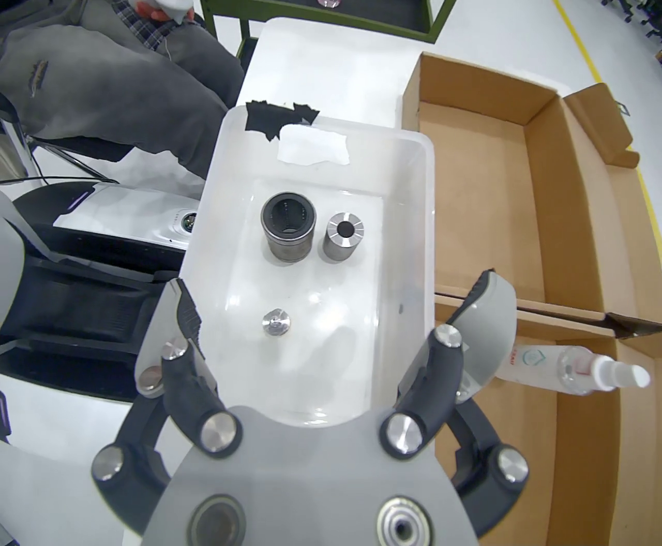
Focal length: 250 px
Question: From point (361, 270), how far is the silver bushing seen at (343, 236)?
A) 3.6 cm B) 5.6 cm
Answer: B

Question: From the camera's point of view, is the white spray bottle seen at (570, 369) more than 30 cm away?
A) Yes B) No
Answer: B

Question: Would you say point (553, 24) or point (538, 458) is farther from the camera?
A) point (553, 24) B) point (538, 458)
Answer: A

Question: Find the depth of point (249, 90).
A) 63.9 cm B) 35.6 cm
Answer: B

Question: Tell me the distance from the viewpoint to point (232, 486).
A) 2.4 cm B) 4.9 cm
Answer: B

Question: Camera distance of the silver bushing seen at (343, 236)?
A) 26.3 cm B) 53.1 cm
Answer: A

